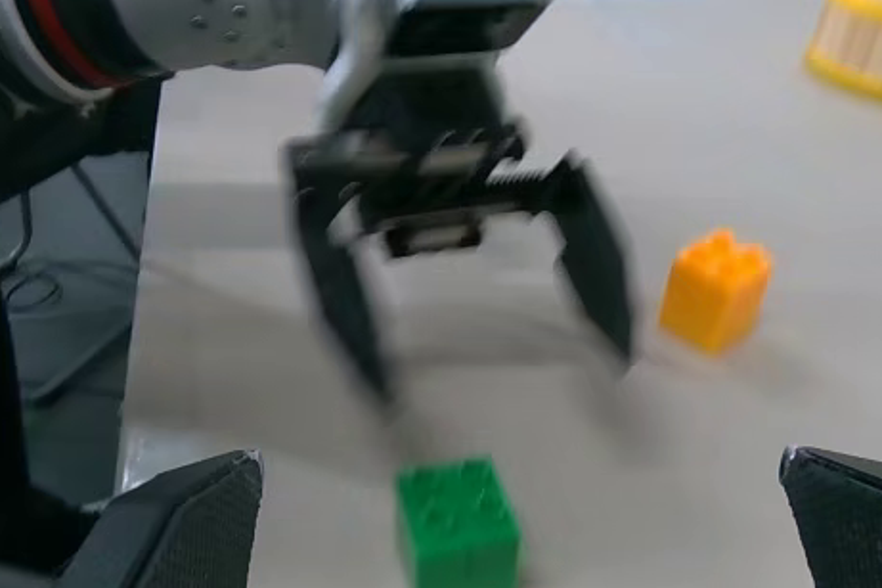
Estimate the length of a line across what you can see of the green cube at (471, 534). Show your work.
Real size: about 3.1 cm
Endpoints: (406, 547), (517, 526)
Size in the image = sqrt((517 - 406)^2 + (547 - 526)^2) = 113 px
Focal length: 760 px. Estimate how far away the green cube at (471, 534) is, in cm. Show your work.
Distance = focal length * real size / size in the image = 760 * 3.1 / 113 = 20.8 cm
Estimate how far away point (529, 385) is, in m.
0.298
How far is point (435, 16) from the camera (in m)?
0.200
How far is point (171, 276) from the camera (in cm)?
34.8
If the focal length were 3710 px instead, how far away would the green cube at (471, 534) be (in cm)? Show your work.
Distance = focal length * real size / size in the image = 3710 * 3.1 / 113 = 101.8 cm
